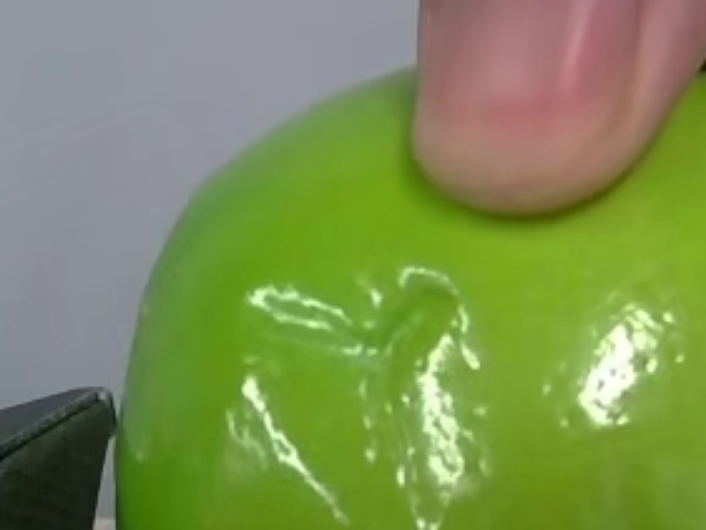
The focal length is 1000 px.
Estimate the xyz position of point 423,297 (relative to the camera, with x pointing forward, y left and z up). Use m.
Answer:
(0.067, -0.005, -0.002)

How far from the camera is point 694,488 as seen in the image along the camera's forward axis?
0.209 feet

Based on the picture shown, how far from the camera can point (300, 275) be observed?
70 mm

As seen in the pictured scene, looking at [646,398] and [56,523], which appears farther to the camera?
[56,523]

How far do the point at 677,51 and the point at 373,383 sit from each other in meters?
0.029

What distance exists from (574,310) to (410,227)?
0.013 meters

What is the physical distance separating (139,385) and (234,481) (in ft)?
0.049

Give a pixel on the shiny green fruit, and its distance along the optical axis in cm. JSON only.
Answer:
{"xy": [548, 518], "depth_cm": 6.3}

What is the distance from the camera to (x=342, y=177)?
7.4 centimetres

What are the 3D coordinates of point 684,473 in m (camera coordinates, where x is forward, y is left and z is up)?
(0.064, -0.021, -0.013)

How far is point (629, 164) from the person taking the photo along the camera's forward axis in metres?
0.066

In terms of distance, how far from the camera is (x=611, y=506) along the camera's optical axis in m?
0.063

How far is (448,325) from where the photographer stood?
0.210 feet

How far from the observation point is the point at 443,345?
0.064 m

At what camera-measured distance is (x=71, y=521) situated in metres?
0.084

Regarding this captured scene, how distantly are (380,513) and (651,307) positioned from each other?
0.071ft
